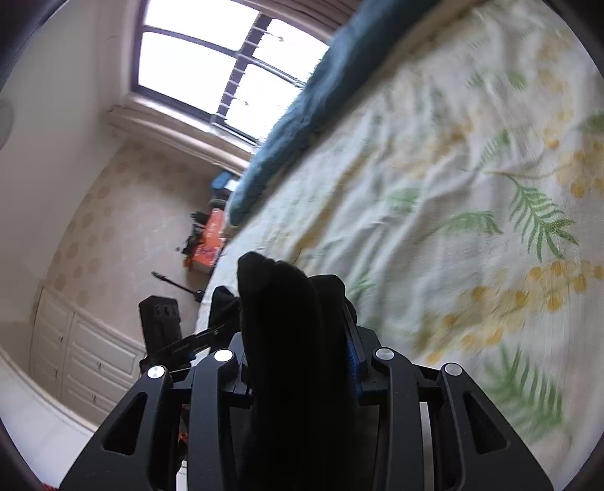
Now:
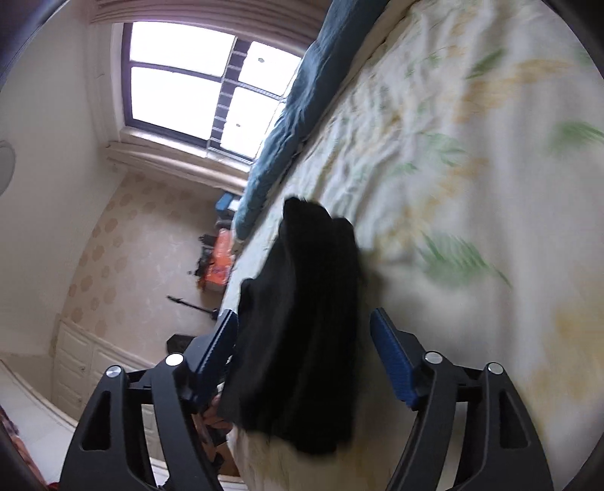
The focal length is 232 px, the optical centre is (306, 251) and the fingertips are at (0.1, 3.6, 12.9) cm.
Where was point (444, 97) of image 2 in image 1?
[539, 136]
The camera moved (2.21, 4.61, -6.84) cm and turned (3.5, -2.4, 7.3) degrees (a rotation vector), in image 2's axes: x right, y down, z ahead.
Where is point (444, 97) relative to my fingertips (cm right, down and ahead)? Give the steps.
Match in image 1: (539, 136)
Lens distortion: too large to triangulate
Depth by eye: about 13.8 cm
Right of the camera: about 11.8 cm
Down from the camera: about -13.2 cm
Offset = (right, down, depth) - fingertips = (11.8, -13.2, 13.8) - (0.1, 3.6, 12.9) = (11.7, -16.8, 0.9) cm
Between the fingers? no
